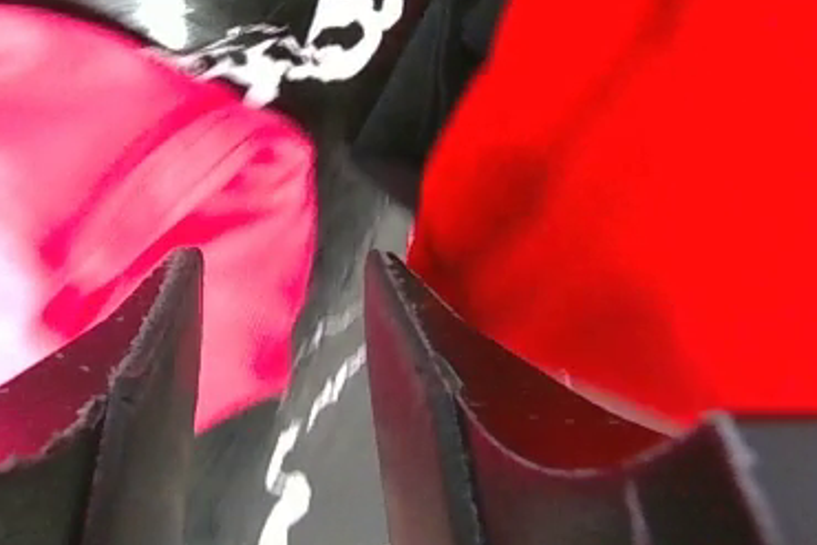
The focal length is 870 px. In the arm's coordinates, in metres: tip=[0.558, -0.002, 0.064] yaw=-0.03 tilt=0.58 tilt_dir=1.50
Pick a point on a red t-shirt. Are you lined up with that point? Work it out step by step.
Red t-shirt: pixel (747, 14)
Where the gripper would land: (278, 191)
Gap right in the image ≈ 0.057 m
Gap up in the image ≈ 0.048 m
Image right, in the arm's axes = (cos(yaw), sin(yaw)) = (cos(-0.03), sin(-0.03)) = (1.000, -0.030)
Image up, in the arm's axes = (-sin(yaw), cos(yaw)) = (0.030, 1.000)
Move = gap right × image right + gap up × image up = 0.057 × (1.000, -0.030) + 0.048 × (0.030, 1.000) = (0.058, 0.046) m
New position = tip + move = (0.558, -0.002) + (0.058, 0.046) = (0.616, 0.044) m
Length of the move = √(0.058² + 0.046²) = 0.074 m
Lined up (within 0.02 m)? 0.074 ≥ 0.02, so no
